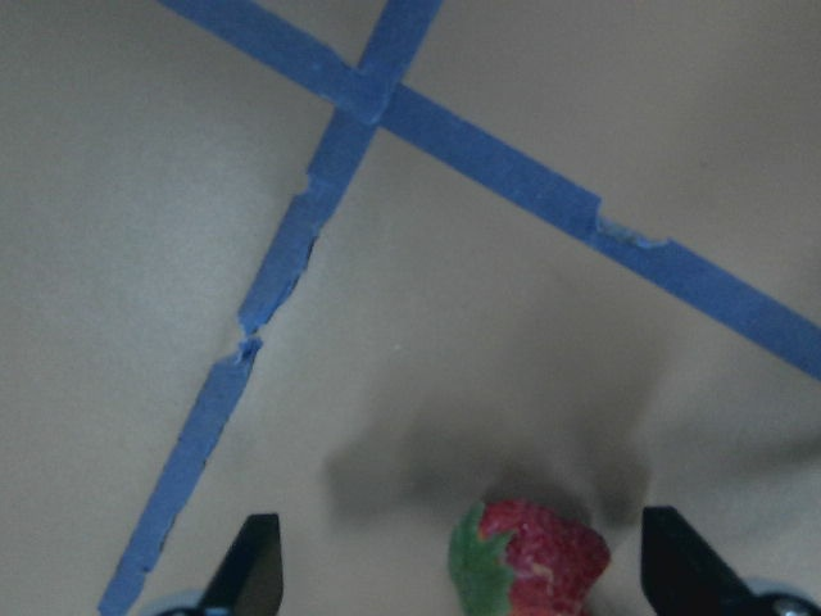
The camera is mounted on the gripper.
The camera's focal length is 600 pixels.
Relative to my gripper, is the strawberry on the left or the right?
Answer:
right
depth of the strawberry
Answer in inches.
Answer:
4.9
